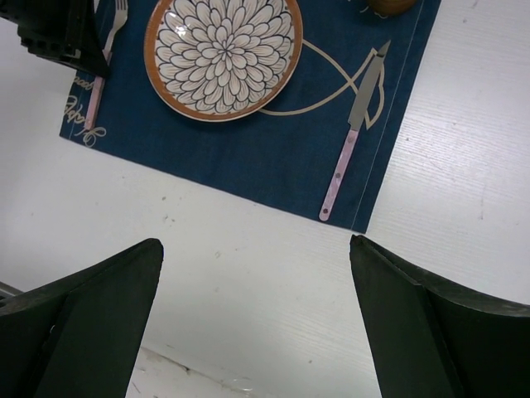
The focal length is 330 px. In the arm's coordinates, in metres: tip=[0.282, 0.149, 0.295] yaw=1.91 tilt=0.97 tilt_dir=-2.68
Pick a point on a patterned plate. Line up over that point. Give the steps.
Patterned plate: pixel (221, 57)
Going straight down, the gripper lands at: (302, 234)
Error right in the picture: about -0.099 m
Error up in the picture: about 0.232 m
Picture right, in the arm's axes = (cos(yaw), sin(yaw)) = (cos(1.91), sin(1.91)) = (-0.333, 0.943)
Picture up, in the arm's axes = (-sin(yaw), cos(yaw)) = (-0.943, -0.333)
Move = error right * picture right + error up * picture up = -0.099 * (-0.333, 0.943) + 0.232 * (-0.943, -0.333) = (-0.186, -0.171) m
Goal = tip + move = (0.282, 0.149) + (-0.186, -0.171) = (0.096, -0.022) m
Distance to move = sqrt((-0.186)^2 + (-0.171)^2) = 0.253 m
Lined up already (within 0.02 m)? 0.253 >= 0.02, so no
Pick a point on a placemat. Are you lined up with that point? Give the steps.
Placemat: pixel (273, 157)
Going straight down, the gripper lands at: (302, 234)
Error right in the picture: about -0.035 m
Error up in the picture: about 0.097 m
Picture right, in the arm's axes = (cos(yaw), sin(yaw)) = (cos(1.91), sin(1.91)) = (-0.333, 0.943)
Picture up, in the arm's axes = (-sin(yaw), cos(yaw)) = (-0.943, -0.333)
Move = error right * picture right + error up * picture up = -0.035 * (-0.333, 0.943) + 0.097 * (-0.943, -0.333) = (-0.080, -0.065) m
Goal = tip + move = (0.282, 0.149) + (-0.080, -0.065) = (0.202, 0.084) m
Distance to move = sqrt((-0.080)^2 + (-0.065)^2) = 0.103 m
Lined up (within 0.02 m)? 0.103 >= 0.02, so no
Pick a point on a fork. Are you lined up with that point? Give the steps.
Fork: pixel (96, 89)
Going straight down, the gripper lands at: (302, 234)
Error right in the picture: about -0.291 m
Error up in the picture: about 0.211 m
Picture right, in the arm's axes = (cos(yaw), sin(yaw)) = (cos(1.91), sin(1.91)) = (-0.333, 0.943)
Picture up, in the arm's axes = (-sin(yaw), cos(yaw)) = (-0.943, -0.333)
Move = error right * picture right + error up * picture up = -0.291 * (-0.333, 0.943) + 0.211 * (-0.943, -0.333) = (-0.102, -0.345) m
Goal = tip + move = (0.282, 0.149) + (-0.102, -0.345) = (0.180, -0.196) m
Distance to move = sqrt((-0.102)^2 + (-0.345)^2) = 0.360 m
Lined up (within 0.02 m)? 0.360 >= 0.02, so no
